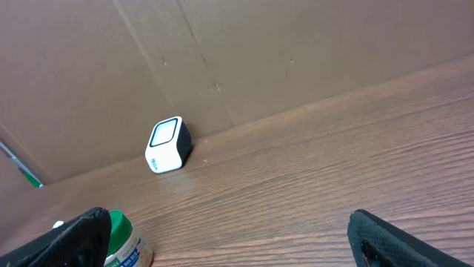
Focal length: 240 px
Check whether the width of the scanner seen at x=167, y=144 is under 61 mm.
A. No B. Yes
A
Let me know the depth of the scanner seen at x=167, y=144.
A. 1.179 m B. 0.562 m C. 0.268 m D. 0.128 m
B
